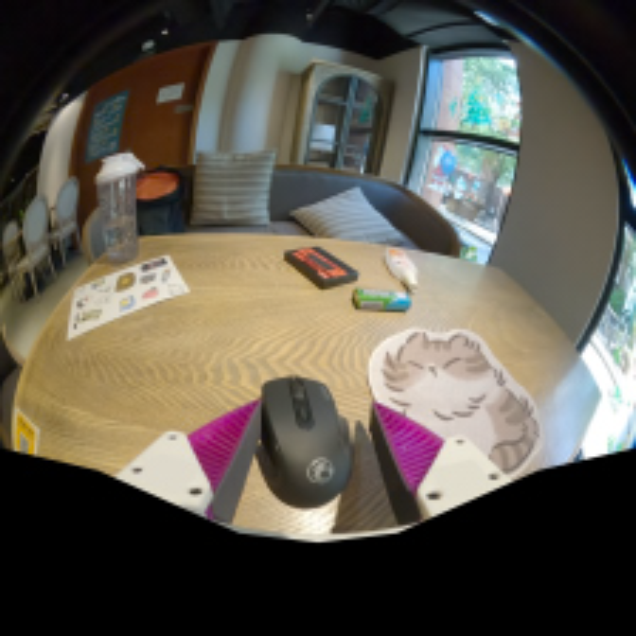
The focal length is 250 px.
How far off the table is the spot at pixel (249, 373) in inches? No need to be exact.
0 inches
